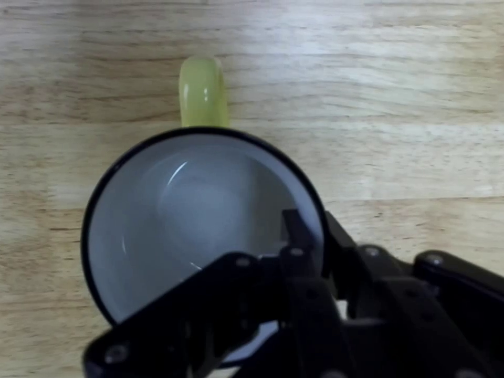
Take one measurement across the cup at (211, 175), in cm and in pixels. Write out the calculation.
Physical size ~ 7.4 cm
Endpoints: (86, 208), (286, 156)
Apparent size = sqrt((286 - 86)**2 + (208 - 156)**2) = 207 px
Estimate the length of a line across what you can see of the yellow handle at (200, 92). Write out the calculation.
Physical size ~ 1.9 cm
Endpoints: (179, 94), (225, 90)
Apparent size = sqrt((225 - 179)**2 + (94 - 90)**2) = 46 px
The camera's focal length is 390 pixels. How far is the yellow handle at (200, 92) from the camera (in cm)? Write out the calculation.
Distance = focal length * physical size / apparent size = 390 * 1.9 / 46 = 16.1 cm
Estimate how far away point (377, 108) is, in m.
0.229
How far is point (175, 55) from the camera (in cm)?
22.2
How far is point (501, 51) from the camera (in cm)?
22.6
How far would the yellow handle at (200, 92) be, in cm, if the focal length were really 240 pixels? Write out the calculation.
Distance = focal length * physical size / apparent size = 240 * 1.9 / 46 = 9.9 cm
